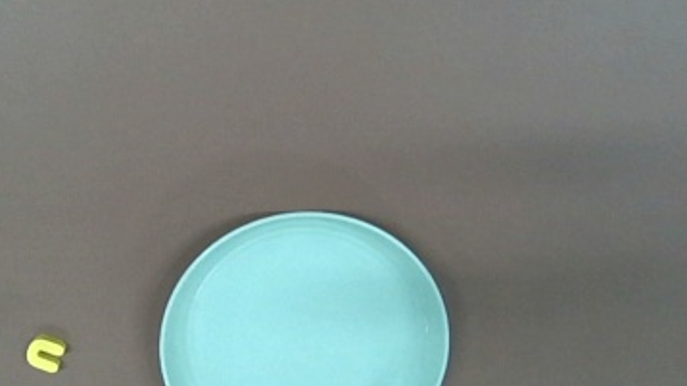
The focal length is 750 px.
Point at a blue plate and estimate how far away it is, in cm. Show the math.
Location: (307, 325)
Edges: (160, 344), (448, 344)
Size in pixels = 448 − 160 = 288 px
Actual size ≈ 19.7 cm
Depth = focal length × actual size / size in pixels = 750 × 19.7 / 288 = 51.3 cm
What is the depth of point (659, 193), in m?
0.51
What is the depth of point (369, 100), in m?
0.48
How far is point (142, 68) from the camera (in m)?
0.47
